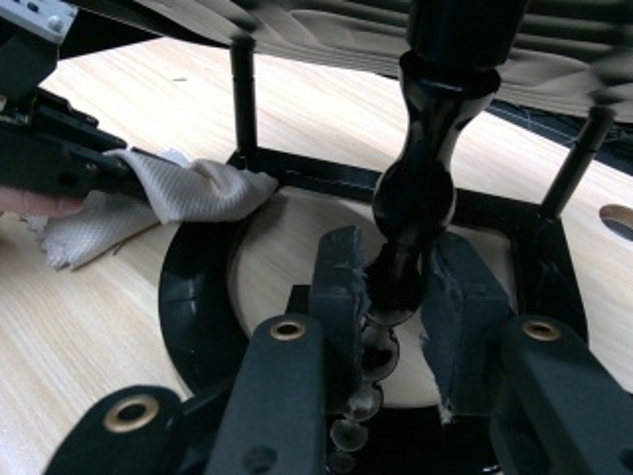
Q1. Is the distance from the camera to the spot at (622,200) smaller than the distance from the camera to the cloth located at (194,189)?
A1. nope

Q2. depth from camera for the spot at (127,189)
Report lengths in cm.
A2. approximately 26.8 centimetres

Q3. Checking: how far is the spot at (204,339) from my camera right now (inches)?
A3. approximately 9.3 inches

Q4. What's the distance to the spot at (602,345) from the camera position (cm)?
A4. approximately 25.7 centimetres

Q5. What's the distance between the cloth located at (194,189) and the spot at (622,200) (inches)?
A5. approximately 14.5 inches

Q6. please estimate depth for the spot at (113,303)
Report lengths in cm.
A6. approximately 26.2 centimetres

